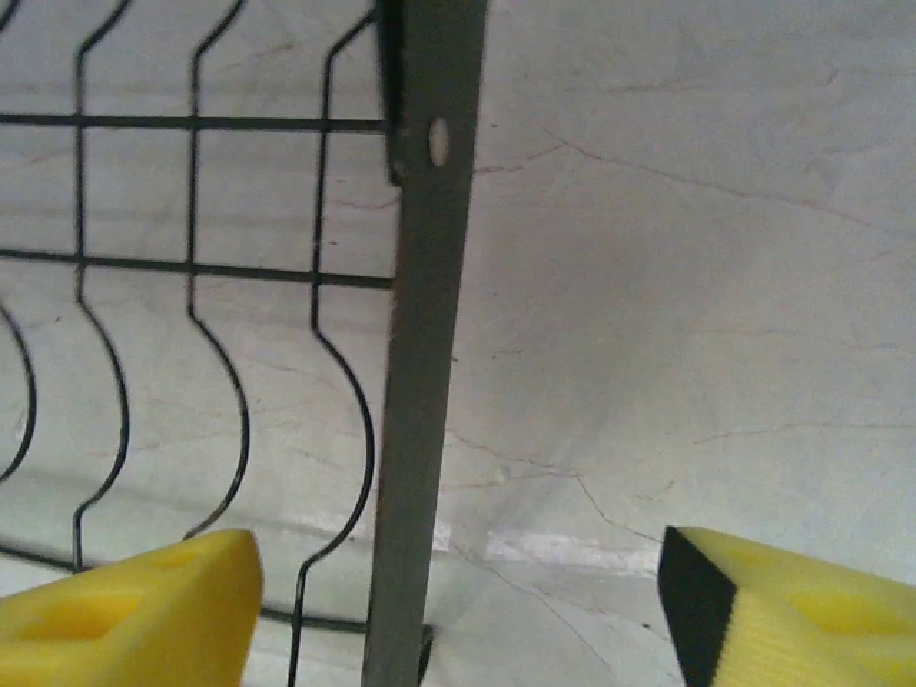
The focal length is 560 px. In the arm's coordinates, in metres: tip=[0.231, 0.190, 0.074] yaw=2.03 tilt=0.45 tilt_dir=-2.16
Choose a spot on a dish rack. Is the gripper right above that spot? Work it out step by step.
Dish rack: at (418, 122)
Where the gripper would land: (512, 456)
Offset right in the picture ~ -0.006 m
Offset up in the picture ~ 0.070 m
Picture right, in the arm's axes = (cos(yaw), sin(yaw)) = (cos(2.03), sin(2.03)) = (-0.443, 0.896)
Picture up, in the arm's axes = (-sin(yaw), cos(yaw)) = (-0.896, -0.443)
Move = offset right * picture right + offset up * picture up = -0.006 * (-0.443, 0.896) + 0.070 * (-0.896, -0.443) = (-0.060, -0.036) m
Goal = tip + move = (0.231, 0.190) + (-0.060, -0.036) = (0.171, 0.154) m
Distance to move = sqrt((-0.060)**2 + (-0.036)**2) = 0.070 m
Lined up (within 0.02 m)? 0.070 >= 0.02, so no
